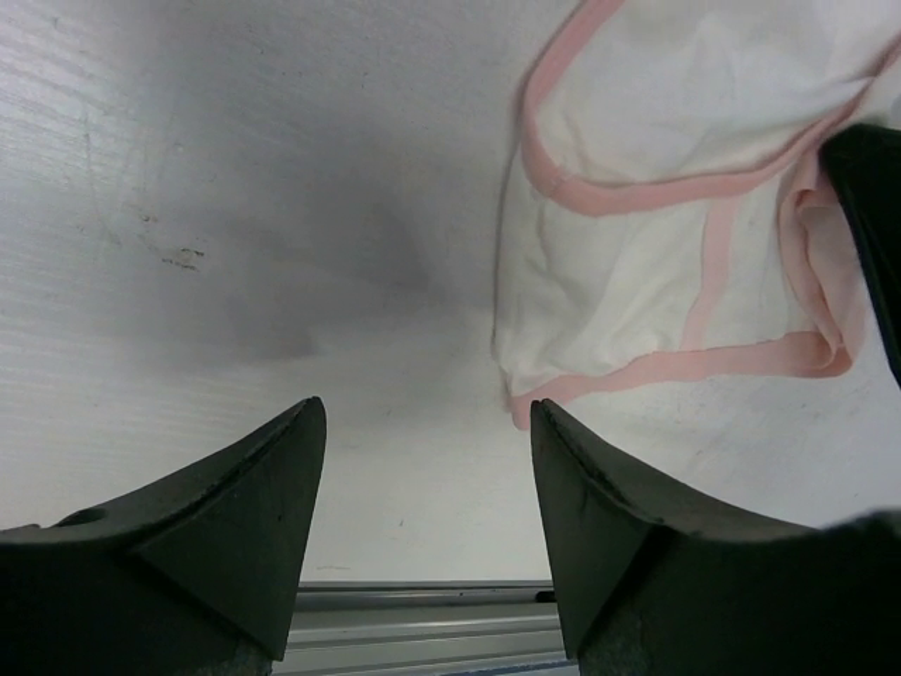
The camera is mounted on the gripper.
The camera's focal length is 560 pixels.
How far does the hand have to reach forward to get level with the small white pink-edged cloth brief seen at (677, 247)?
0.060 metres
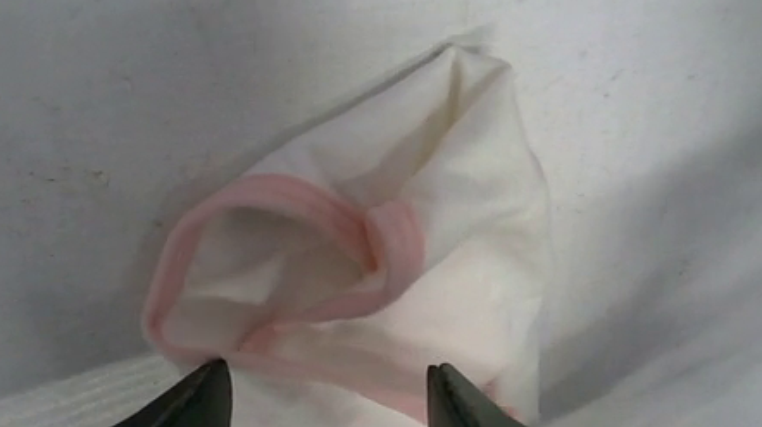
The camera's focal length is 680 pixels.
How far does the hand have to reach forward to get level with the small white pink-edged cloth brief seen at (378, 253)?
0.025 metres
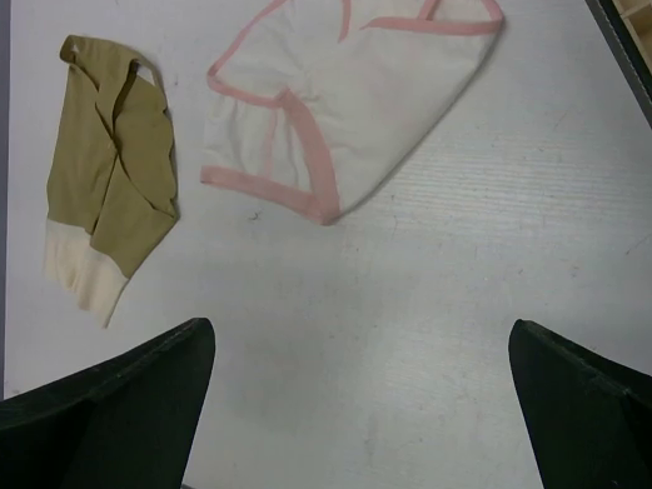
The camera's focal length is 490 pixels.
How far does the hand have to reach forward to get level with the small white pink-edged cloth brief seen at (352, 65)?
0.302 metres
